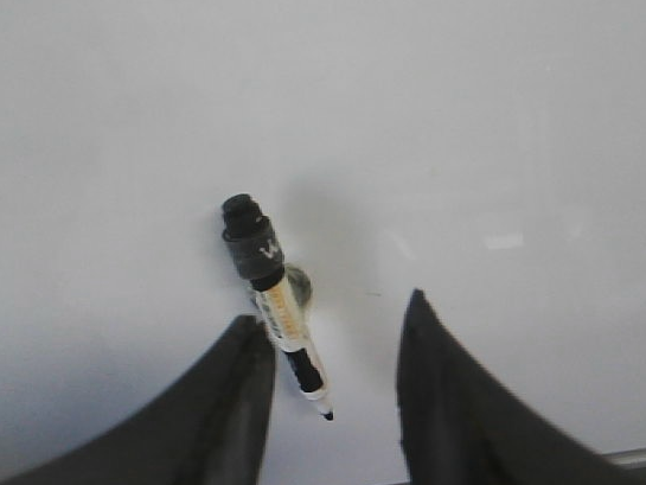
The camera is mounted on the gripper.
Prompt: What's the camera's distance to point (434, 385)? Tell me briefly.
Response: Roughly 0.099 meters.

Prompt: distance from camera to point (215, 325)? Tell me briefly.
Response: Its depth is about 0.299 meters.

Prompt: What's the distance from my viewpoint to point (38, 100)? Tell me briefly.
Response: The camera is 0.230 meters from point (38, 100).

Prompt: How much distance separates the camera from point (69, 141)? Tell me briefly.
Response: I'd say 0.240 meters.

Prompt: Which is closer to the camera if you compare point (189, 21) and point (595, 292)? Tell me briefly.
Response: Point (189, 21) is the nearer one.

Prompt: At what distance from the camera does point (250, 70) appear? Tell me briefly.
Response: Looks like 0.229 meters.

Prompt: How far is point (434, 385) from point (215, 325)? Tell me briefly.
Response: It's about 0.214 meters.

